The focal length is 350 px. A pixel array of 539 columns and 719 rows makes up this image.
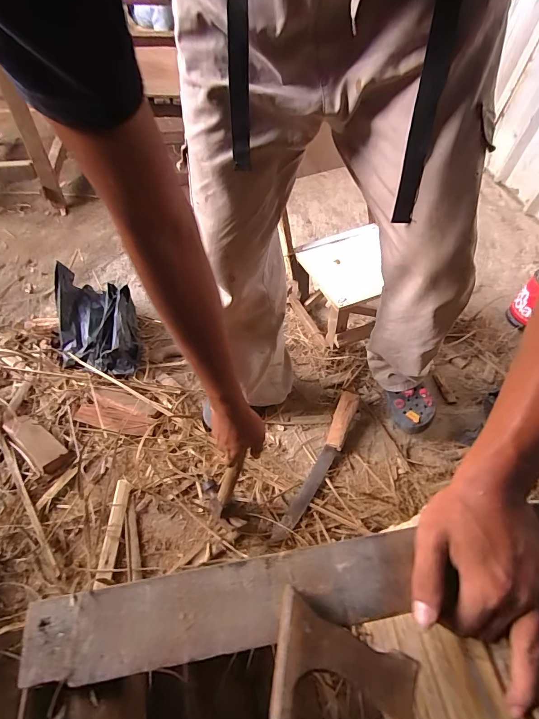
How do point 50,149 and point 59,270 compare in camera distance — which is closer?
point 59,270

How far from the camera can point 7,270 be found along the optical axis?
1242 mm

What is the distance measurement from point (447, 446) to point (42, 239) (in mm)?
1574

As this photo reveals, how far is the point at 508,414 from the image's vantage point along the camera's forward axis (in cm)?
27.4

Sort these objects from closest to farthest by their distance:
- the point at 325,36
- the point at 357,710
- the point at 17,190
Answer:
the point at 325,36
the point at 357,710
the point at 17,190

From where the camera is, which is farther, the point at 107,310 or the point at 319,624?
the point at 107,310

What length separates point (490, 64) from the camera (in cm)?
39.2

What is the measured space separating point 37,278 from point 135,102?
1.222m

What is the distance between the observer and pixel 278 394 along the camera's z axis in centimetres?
87.8

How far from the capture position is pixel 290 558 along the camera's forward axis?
290 mm

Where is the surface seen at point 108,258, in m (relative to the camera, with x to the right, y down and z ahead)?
(-0.606, -0.375, 1.303)

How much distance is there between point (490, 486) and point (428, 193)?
345 millimetres

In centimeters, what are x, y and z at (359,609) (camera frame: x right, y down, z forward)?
(6.8, 19.2, 27.2)

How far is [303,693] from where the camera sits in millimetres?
574

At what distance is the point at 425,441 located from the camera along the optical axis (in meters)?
0.868

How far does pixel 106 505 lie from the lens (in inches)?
28.94

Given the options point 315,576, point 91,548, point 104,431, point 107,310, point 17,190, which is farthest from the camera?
point 17,190

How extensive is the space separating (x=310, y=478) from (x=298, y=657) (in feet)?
1.840

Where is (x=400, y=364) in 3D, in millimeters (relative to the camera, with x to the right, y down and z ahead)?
(262, 12, 723)

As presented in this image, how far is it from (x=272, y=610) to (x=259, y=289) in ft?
1.689

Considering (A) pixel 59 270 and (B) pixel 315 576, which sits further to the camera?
(A) pixel 59 270

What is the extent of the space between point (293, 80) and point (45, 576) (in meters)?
0.907

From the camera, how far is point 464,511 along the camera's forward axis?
0.934 feet
